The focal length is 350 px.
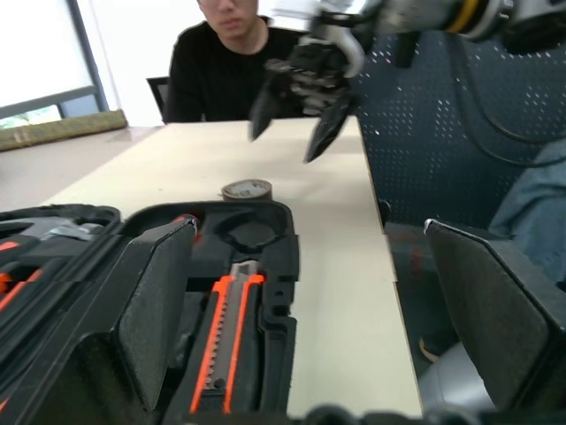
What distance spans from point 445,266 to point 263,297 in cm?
12.5

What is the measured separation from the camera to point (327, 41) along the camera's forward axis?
0.303 metres

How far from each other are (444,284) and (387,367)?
0.107 m

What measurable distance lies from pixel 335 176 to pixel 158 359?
344 millimetres

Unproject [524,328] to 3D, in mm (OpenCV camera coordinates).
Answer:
(45, 21, 64)

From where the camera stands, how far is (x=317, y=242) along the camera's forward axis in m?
0.288

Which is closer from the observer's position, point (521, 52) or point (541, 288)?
point (541, 288)

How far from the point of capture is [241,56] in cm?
86.4

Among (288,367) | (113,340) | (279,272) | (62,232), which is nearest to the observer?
(113,340)

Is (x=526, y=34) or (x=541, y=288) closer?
(x=541, y=288)

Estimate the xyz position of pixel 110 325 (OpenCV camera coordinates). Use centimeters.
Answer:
(-2.8, 1.8, 5.8)

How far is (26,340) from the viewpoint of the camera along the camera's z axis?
17.9 cm

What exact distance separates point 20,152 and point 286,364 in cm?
67.2

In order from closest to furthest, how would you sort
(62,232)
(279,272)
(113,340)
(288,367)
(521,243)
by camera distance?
(113,340)
(288,367)
(279,272)
(62,232)
(521,243)

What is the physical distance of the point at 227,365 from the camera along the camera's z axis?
0.548 feet

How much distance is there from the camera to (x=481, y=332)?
0.076 m

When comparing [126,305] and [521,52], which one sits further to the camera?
[521,52]

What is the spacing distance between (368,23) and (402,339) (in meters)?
0.262

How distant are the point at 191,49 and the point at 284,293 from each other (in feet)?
2.812

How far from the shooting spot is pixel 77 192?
0.416 meters

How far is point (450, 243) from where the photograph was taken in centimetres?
9.1

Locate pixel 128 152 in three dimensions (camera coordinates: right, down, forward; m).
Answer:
(-0.247, -0.101, 0.563)

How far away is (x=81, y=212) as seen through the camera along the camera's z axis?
30.4 cm
